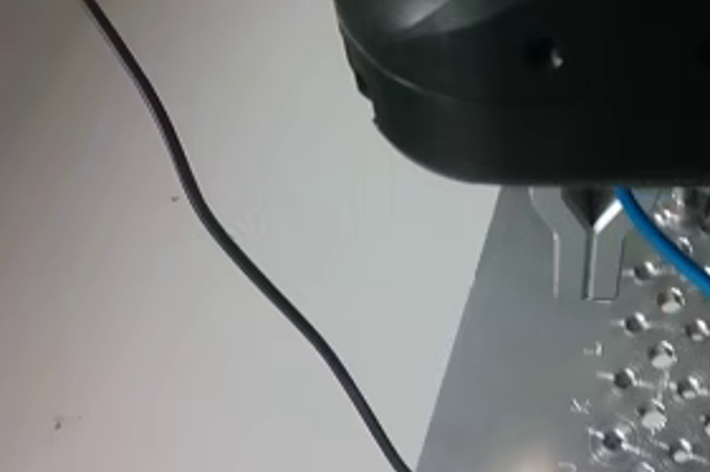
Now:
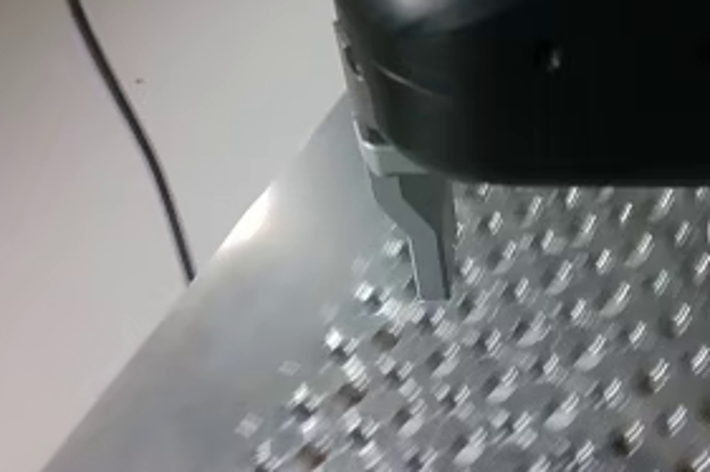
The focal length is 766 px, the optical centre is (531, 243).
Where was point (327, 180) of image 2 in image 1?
[510, 322]
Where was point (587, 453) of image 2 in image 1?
out of view
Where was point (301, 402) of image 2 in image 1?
out of view
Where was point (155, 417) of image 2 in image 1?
out of view
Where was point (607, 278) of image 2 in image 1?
out of view
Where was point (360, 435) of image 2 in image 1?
out of view
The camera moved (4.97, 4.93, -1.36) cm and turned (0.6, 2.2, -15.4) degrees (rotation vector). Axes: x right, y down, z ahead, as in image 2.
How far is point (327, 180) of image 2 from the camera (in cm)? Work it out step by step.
Match in image 1: (510, 322)
Lens distortion: small
Corrected for the turn = (510, 322) rotated by (-0.6, -2.2, 15.4) degrees = (459, 318)
Parallax in y = 318 - 180 = 138 px
Pixels from centre = 318 - 243 = 75 px
Depth = (focal length * move down - pixels from centre * move ahead) / parallax = (766 * 4.93 - 75 * (-1.36)) / 138 = (3776.38 - (-102)) / 138 = 3878.38 / 138 = 28.1 cm
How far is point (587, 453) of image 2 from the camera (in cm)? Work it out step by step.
Match in image 1: out of view, so can't triangulate
Depth: about 22.1 cm
